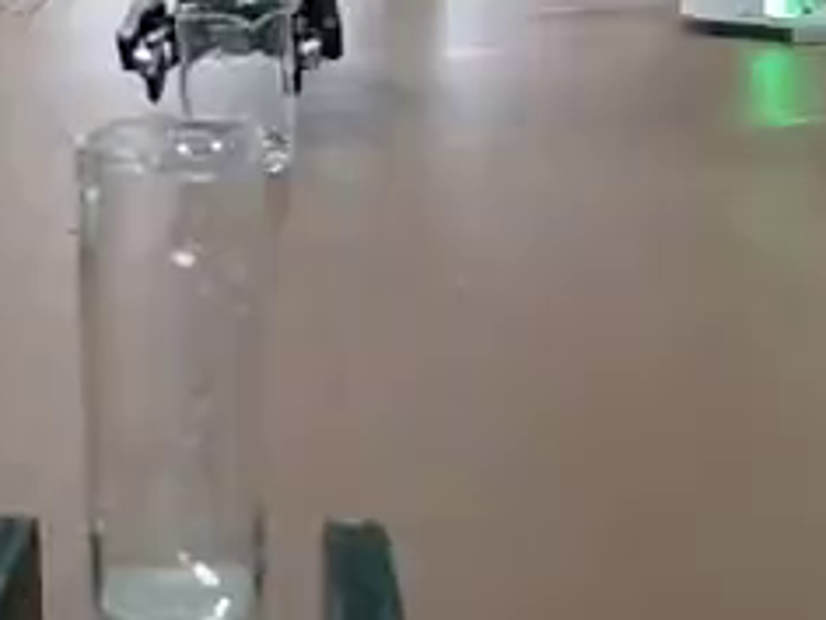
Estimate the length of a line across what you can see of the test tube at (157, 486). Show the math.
True span: about 1.8 cm
Endpoints: (90, 488), (262, 485)
Span in the image = sqrt((262 - 90)^2 + (488 - 485)^2) = 172 px
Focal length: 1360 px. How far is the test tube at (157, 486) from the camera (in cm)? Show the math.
Distance = focal length * true span / span in the image = 1360 * 1.8 / 172 = 14.2 cm
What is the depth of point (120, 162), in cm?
13.7
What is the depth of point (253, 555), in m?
0.143
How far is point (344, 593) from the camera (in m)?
0.130
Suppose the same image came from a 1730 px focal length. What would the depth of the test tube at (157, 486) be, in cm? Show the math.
Distance = focal length * true span / span in the image = 1730 * 1.8 / 172 = 18.1 cm
